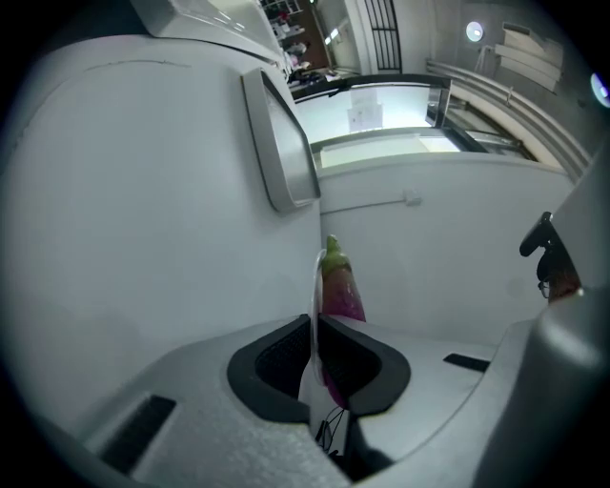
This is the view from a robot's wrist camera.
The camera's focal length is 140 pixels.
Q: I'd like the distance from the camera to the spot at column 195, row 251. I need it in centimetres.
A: 9 centimetres.
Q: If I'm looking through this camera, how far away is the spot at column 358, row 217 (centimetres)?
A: 71 centimetres.
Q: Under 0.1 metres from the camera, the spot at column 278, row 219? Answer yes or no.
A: No.
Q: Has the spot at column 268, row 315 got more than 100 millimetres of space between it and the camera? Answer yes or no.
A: Yes.
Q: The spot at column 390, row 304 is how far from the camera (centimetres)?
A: 53 centimetres.
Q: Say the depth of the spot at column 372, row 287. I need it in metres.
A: 0.57 metres.
